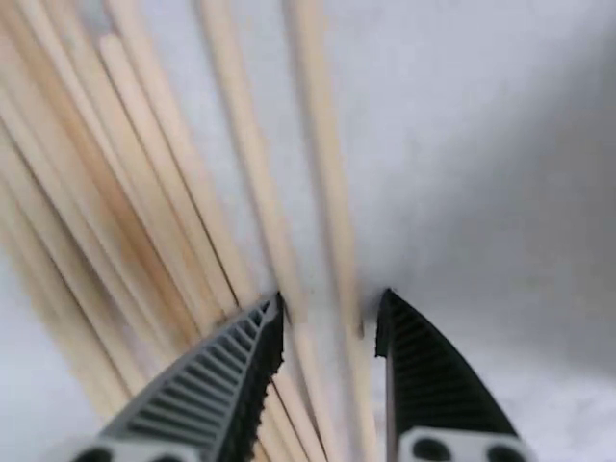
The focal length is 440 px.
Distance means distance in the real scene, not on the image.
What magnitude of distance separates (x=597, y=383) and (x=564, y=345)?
23mm

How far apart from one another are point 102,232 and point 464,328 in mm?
111

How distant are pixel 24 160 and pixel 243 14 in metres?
0.064

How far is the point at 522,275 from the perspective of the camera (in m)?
0.129

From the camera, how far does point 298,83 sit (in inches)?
4.11

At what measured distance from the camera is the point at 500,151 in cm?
11.2

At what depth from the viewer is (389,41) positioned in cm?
9.9

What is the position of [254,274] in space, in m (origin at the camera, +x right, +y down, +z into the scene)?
(-0.014, 0.014, 0.131)

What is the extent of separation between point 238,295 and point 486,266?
0.073 metres

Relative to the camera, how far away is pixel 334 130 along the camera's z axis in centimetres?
10.8

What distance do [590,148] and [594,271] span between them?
39 mm

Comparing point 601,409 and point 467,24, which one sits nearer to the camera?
point 467,24

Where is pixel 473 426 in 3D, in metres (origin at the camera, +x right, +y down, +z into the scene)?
(0.032, 0.037, 0.082)

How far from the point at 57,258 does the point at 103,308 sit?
0.019 metres

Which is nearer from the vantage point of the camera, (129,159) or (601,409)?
(129,159)

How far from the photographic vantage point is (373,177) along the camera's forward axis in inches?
4.52

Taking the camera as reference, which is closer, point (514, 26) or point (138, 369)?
point (514, 26)

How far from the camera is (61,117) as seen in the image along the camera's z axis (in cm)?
10.3

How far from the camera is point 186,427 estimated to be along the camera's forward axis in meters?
0.085

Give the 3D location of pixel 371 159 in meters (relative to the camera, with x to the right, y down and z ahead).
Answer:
(0.018, -0.018, 0.113)

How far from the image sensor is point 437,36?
9.9 centimetres
